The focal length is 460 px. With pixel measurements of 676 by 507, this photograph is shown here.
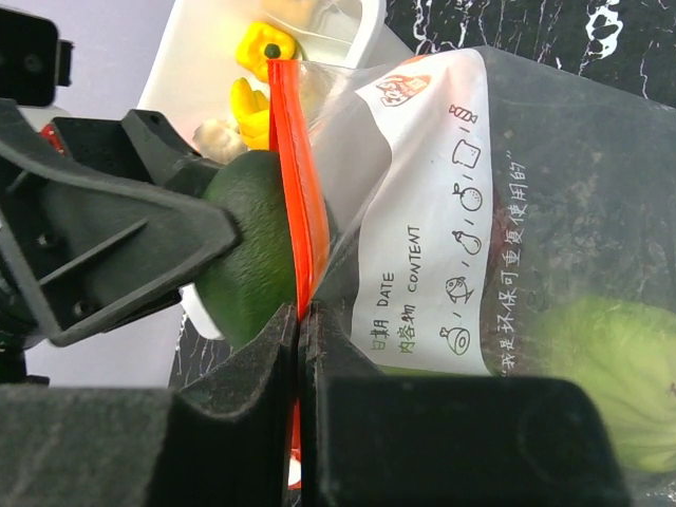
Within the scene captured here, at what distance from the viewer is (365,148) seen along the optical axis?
163 mm

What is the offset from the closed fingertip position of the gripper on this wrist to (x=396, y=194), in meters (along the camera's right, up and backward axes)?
(0.032, 0.039, -0.011)

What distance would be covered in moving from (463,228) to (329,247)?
2.07 inches

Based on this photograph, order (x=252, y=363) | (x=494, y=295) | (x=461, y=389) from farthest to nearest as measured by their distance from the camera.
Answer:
1. (x=494, y=295)
2. (x=252, y=363)
3. (x=461, y=389)

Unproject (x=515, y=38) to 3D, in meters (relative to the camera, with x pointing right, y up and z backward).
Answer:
(0.155, 0.187, -0.402)

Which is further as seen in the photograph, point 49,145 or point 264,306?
point 49,145

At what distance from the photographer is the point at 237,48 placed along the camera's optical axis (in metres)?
0.63

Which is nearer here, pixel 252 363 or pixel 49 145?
pixel 252 363

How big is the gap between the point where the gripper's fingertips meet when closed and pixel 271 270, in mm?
16

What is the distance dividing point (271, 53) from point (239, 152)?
145 millimetres

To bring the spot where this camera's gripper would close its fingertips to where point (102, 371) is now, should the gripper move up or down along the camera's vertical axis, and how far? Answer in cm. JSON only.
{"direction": "down", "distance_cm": 16.4}

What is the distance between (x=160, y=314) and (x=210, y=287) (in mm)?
636

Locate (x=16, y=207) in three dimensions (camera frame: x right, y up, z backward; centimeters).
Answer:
(-12.0, 1.7, -16.6)

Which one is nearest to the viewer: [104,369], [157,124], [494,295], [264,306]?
[264,306]

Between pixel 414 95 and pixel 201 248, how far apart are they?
0.10m

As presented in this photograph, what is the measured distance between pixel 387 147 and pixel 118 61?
0.65 meters

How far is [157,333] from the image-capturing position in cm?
74.1

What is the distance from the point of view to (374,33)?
317mm

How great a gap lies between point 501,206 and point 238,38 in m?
0.59

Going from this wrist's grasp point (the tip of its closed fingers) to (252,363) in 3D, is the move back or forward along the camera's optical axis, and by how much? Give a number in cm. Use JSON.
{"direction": "back", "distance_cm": 5.6}

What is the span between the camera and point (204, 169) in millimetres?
221

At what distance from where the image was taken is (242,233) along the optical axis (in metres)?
0.15

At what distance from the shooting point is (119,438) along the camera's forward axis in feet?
0.10

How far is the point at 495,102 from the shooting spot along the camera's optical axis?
0.617 feet

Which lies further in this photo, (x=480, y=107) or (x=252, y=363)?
(x=480, y=107)

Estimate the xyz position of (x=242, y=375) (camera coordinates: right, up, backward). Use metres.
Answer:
(-0.018, -0.023, -0.086)

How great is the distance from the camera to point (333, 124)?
0.547 feet
